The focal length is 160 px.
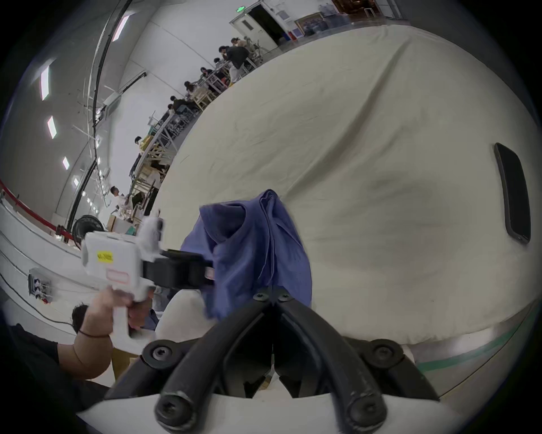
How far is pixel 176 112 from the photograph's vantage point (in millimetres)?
4231

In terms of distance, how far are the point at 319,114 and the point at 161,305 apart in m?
1.445

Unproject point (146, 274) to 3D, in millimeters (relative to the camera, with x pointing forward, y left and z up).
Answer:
(166, 169, -77)

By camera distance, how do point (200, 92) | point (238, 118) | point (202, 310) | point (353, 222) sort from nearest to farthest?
point (353, 222) < point (202, 310) < point (238, 118) < point (200, 92)

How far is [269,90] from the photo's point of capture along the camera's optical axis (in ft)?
1.668

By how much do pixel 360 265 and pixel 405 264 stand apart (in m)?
0.054

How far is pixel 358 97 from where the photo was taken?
246 millimetres

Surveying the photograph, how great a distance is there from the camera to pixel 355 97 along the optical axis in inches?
9.86

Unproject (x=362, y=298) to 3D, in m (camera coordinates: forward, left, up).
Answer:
(0.145, -0.101, -0.090)

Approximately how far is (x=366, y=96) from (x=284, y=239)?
337 mm

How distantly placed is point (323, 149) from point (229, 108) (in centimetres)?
72.1

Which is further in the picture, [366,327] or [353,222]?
[353,222]

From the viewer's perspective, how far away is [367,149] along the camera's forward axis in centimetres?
20.4

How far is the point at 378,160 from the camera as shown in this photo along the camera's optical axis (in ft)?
0.617

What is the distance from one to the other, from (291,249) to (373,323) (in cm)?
14.1

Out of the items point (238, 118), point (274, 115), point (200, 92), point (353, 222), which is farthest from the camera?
point (200, 92)

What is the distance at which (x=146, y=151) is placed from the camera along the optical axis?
1.021 m

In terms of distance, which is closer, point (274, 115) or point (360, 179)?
point (360, 179)

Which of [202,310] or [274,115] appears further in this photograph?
[274,115]

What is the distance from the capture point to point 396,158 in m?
0.171

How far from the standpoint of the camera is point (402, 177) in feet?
0.522

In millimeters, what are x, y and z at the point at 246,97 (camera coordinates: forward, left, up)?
(644, 123, 594)

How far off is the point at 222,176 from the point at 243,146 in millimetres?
103
